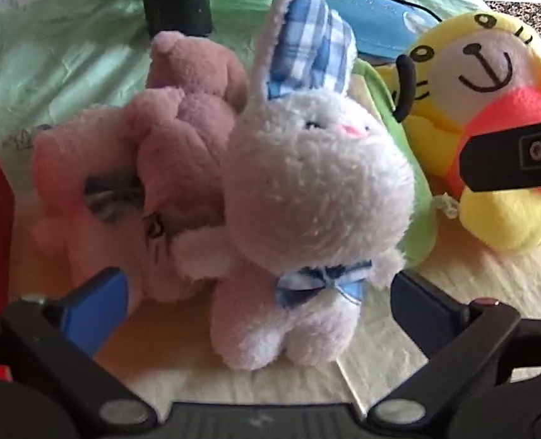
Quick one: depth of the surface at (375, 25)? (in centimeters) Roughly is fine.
37
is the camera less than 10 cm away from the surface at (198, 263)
No.
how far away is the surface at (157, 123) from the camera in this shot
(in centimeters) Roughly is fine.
22
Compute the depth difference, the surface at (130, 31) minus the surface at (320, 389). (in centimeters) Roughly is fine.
18
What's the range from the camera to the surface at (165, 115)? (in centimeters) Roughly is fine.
22
